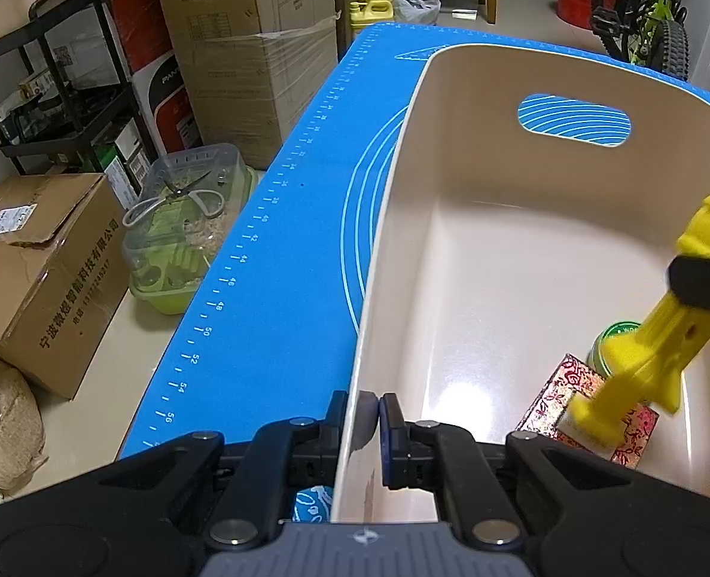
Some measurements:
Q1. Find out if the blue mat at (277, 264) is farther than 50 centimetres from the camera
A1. No

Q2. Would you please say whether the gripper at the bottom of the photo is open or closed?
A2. The gripper is nearly closed, with its fingers on either side of the bin's rim.

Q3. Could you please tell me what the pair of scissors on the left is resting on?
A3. The scissors are resting on top of a clear plastic container with a green base.

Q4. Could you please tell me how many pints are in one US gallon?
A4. There are eight US pints in one US gallon.

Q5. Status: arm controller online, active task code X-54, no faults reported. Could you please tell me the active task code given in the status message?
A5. X-54

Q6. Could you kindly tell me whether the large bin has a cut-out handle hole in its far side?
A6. Yes, there is an oval handle hole in the far side of the bin.

